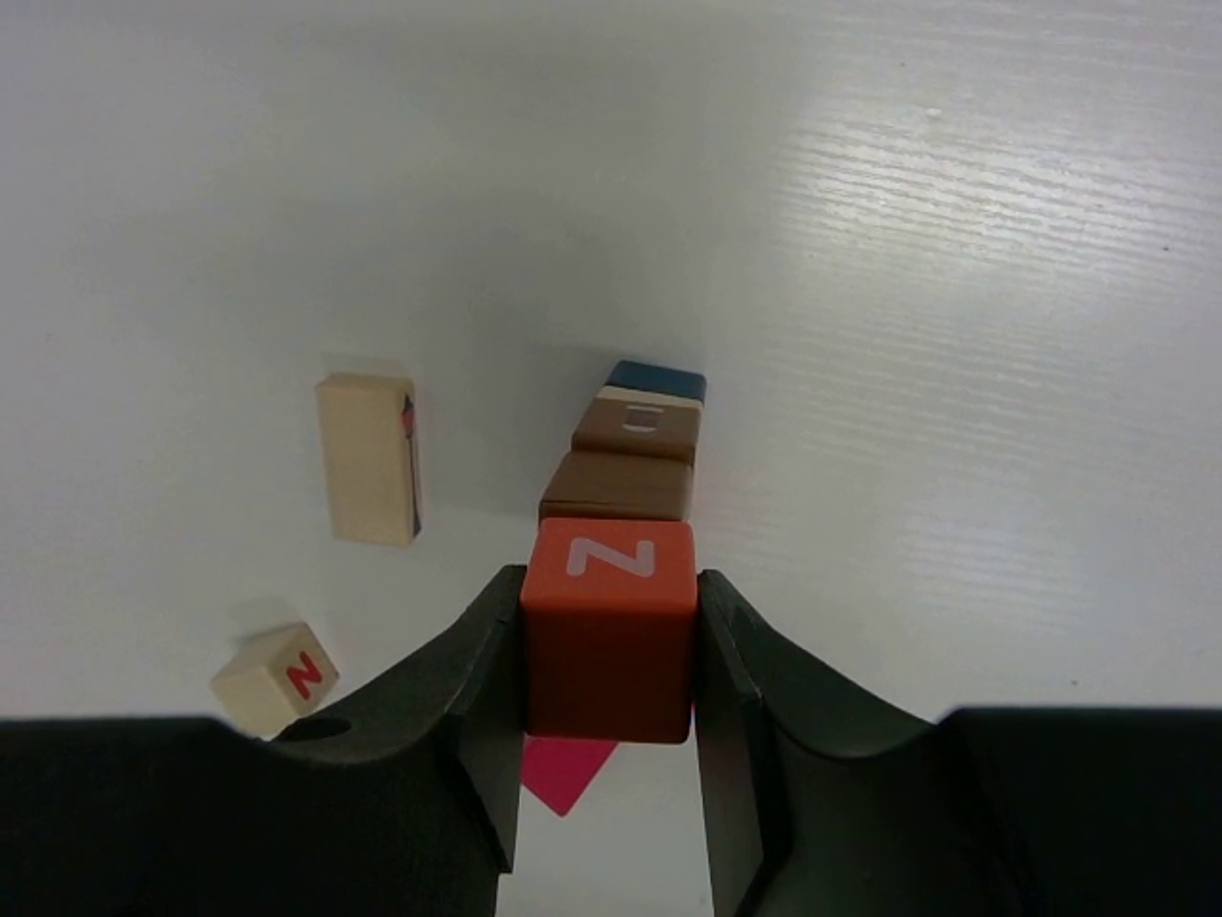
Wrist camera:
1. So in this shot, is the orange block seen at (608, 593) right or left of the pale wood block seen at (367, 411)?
right
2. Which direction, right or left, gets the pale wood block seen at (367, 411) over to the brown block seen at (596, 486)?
right
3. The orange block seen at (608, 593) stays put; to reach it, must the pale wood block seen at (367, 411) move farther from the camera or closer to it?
closer
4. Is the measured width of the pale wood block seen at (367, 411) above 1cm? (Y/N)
Y
